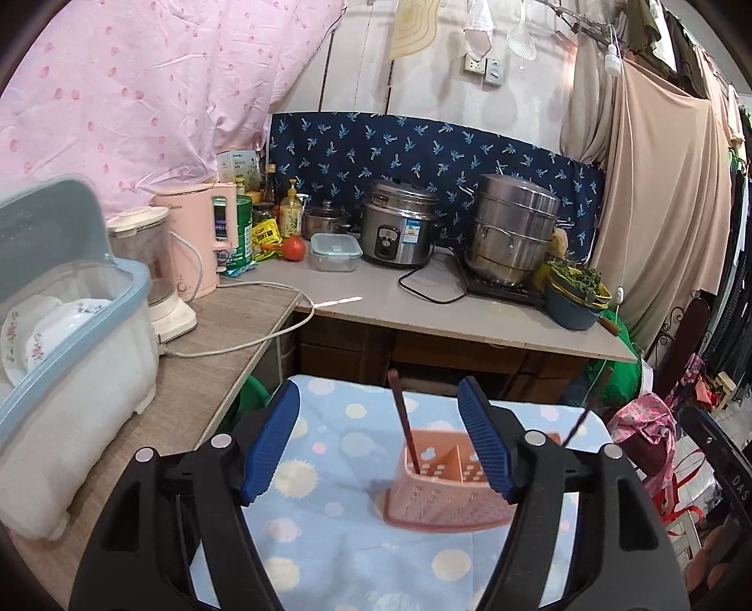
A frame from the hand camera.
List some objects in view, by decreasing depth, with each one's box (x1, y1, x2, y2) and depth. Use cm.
- yellow soap bottle: [279, 179, 303, 237]; 95.5 cm
- red tomato: [281, 236, 306, 261]; 85.5 cm
- silver rice cooker: [360, 180, 438, 268]; 84.7 cm
- clear plastic container: [311, 233, 363, 272]; 81.0 cm
- stainless steel steamer pot: [461, 175, 560, 285]; 74.4 cm
- pink electric kettle: [152, 183, 238, 299]; 51.2 cm
- white blender: [106, 207, 196, 343]; 35.4 cm
- pink plastic basket: [384, 429, 515, 533]; 22.9 cm

